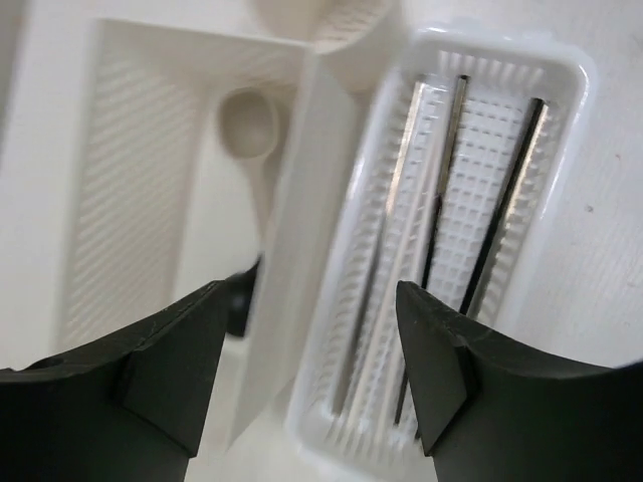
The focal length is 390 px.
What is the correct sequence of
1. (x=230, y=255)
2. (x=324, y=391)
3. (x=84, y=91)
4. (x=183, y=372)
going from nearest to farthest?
(x=183, y=372), (x=84, y=91), (x=324, y=391), (x=230, y=255)

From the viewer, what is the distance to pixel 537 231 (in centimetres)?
23.4

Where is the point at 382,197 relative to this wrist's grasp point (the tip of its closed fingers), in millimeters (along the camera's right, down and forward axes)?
(42, -47, 99)

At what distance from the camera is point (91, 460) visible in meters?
0.066

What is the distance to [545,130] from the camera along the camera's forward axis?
0.228 m

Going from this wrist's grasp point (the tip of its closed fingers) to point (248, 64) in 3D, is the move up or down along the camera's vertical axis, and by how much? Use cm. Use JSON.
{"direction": "up", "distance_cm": 11.4}

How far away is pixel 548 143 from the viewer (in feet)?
0.751

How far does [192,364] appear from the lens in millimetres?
109

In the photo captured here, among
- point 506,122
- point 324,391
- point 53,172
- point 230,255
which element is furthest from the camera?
point 53,172

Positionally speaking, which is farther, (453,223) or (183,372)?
(453,223)

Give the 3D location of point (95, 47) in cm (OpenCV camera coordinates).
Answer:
(-11.6, -10.1, 19.7)

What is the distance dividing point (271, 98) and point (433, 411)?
0.681ft

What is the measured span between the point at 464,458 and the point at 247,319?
20.7cm

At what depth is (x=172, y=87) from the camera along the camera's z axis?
25.4 centimetres

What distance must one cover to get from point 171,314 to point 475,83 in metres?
0.217

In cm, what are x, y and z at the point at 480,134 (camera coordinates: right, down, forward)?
(9.5, -6.8, 23.7)

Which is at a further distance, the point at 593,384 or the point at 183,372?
the point at 183,372

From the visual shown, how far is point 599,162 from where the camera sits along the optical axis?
0.225 m

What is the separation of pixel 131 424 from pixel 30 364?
38.5cm

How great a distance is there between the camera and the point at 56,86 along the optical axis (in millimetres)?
328

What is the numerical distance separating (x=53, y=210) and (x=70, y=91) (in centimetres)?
10.2

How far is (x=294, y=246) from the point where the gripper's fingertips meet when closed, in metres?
0.063

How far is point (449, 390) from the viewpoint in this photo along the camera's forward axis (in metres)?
0.085

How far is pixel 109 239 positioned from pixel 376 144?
17.2 centimetres

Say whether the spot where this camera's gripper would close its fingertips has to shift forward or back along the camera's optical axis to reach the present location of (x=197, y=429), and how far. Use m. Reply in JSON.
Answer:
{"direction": "back", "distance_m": 0.036}

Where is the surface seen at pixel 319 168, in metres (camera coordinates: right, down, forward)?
(-0.002, -0.042, 0.212)

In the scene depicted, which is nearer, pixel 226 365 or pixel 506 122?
pixel 506 122
